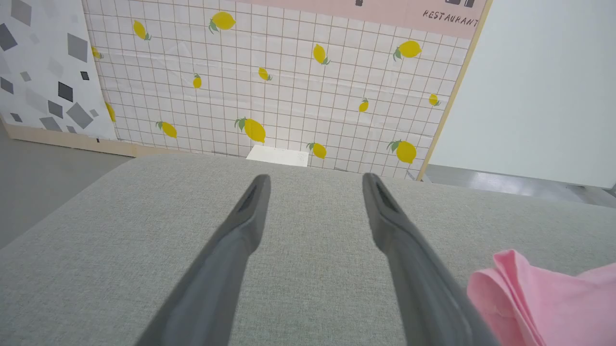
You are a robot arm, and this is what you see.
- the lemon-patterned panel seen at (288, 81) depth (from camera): 31.5 in.
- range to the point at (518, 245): 11.3 in.
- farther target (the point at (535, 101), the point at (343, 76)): The point at (535, 101).
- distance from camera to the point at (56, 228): 9.7 in.
